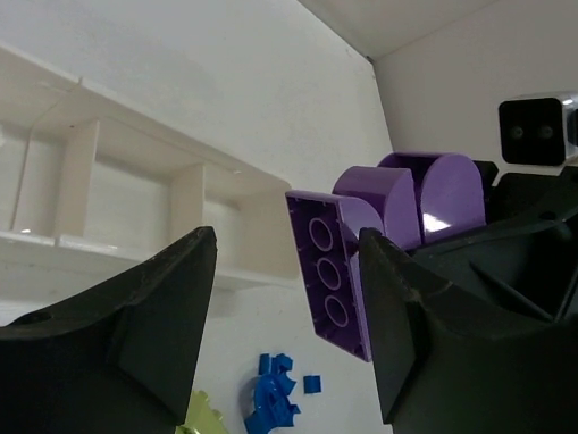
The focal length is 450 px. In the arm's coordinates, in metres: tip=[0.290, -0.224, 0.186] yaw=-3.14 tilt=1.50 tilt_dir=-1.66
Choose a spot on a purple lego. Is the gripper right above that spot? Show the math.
Purple lego: at (328, 222)
Where the gripper would land: (31, 327)
Error right in the picture: about 0.013 m
Error up in the picture: about 0.009 m
Picture right, in the arm's axes = (cos(yaw), sin(yaw)) = (cos(-3.14), sin(-3.14)) = (-1.000, -0.002)
Picture up, in the arm's axes = (-sin(yaw), cos(yaw)) = (0.002, -1.000)
Move = error right * picture right + error up * picture up = 0.013 * (-1.000, -0.002) + 0.009 * (0.002, -1.000) = (-0.013, -0.009) m
Goal = tip + move = (0.290, -0.224) + (-0.013, -0.009) = (0.277, -0.233) m
Distance to move = sqrt((-0.013)^2 + (-0.009)^2) = 0.016 m
Lined up (within 0.02 m)? 0.016 < 0.02, so yes
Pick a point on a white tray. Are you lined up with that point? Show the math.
White tray: at (66, 181)
Where the gripper would land: (31, 327)
Error right in the picture: about -0.014 m, after correcting for the viewing angle (in raw pixels, the point is right of the landing spot)
Error up in the picture: about 0.083 m
Picture right, in the arm's axes = (cos(yaw), sin(yaw)) = (cos(-3.14), sin(-3.14)) = (-1.000, -0.002)
Picture up, in the arm's axes = (-sin(yaw), cos(yaw)) = (0.002, -1.000)
Move = error right * picture right + error up * picture up = -0.014 * (-1.000, -0.002) + 0.083 * (0.002, -1.000) = (0.014, -0.083) m
Goal = tip + move = (0.290, -0.224) + (0.014, -0.083) = (0.304, -0.307) m
Distance to move = sqrt(0.014^2 + (-0.083)^2) = 0.084 m
Lined up (within 0.02 m)? 0.084 >= 0.02, so no
